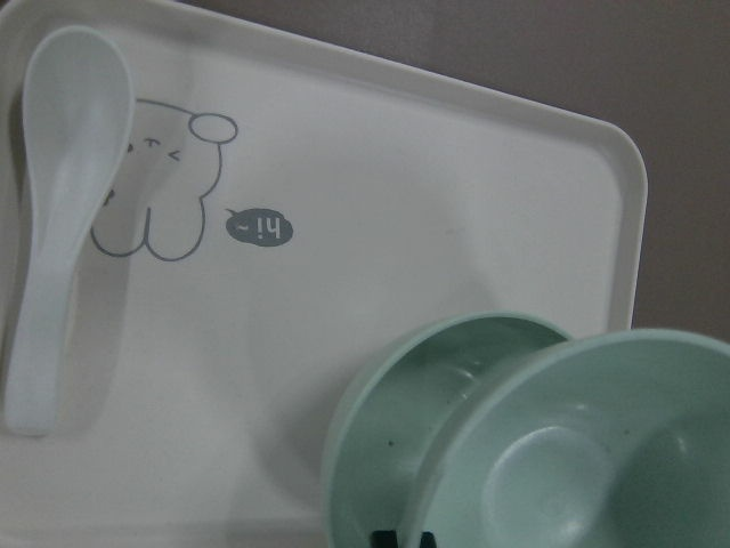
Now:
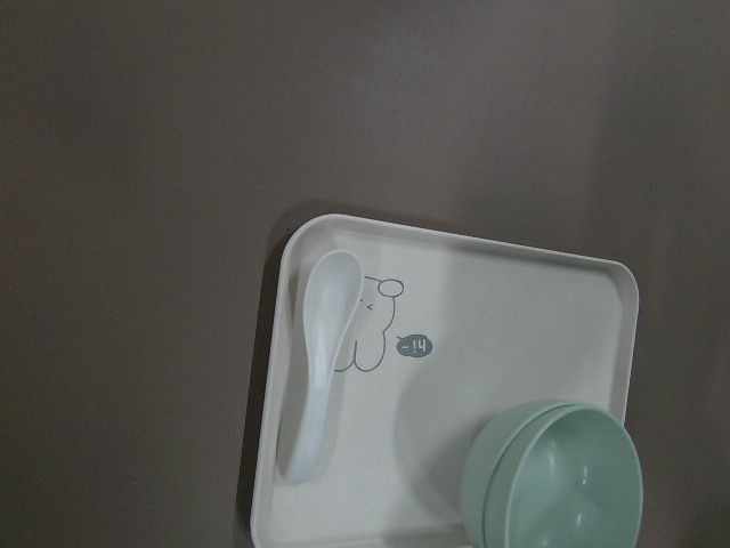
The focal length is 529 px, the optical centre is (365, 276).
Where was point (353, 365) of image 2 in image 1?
[143, 249]
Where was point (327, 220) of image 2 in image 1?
out of view
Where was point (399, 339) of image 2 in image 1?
[232, 214]
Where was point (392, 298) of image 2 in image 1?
[217, 145]
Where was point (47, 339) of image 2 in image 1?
out of view
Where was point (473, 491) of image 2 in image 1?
[331, 458]
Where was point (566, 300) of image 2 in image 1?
[527, 181]
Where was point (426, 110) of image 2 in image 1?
out of view
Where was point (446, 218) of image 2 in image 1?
[314, 27]
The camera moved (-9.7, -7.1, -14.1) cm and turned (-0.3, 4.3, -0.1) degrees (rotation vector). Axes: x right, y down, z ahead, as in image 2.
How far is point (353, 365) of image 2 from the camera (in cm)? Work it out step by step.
Match in image 1: (143, 249)
Lens distortion: small
Corrected for the turn = (143, 249) rotated by (0.3, -4.3, 0.1) degrees = (95, 245)
Shift in x = 95 - 353 = -258 px
Pixels from centre = 95 - 365 = -270 px
Depth = (focal length × move right - pixels from centre × move ahead) / shift = (529 × (-9.7) - (-270) × (-14.1)) / (-258) = (-5131.3 - 3807) / (-258) = -8938.3 / (-258) = 34.6 cm
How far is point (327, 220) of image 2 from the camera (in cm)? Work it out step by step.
Match in image 1: out of view, so can't triangulate
Estimated depth ≈ 32.5 cm
